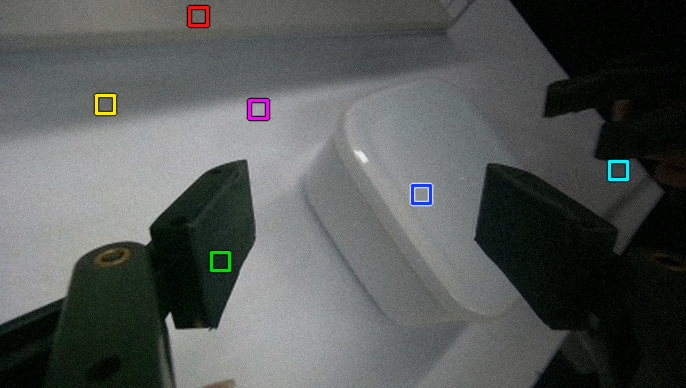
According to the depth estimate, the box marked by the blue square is 162 mm from the camera.
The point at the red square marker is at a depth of 213 mm.
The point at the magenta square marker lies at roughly 224 mm from the camera.
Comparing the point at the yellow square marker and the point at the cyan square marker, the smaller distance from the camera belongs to the point at the yellow square marker.
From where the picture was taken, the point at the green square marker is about 84 mm away.
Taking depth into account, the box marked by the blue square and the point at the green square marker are 104 mm apart.
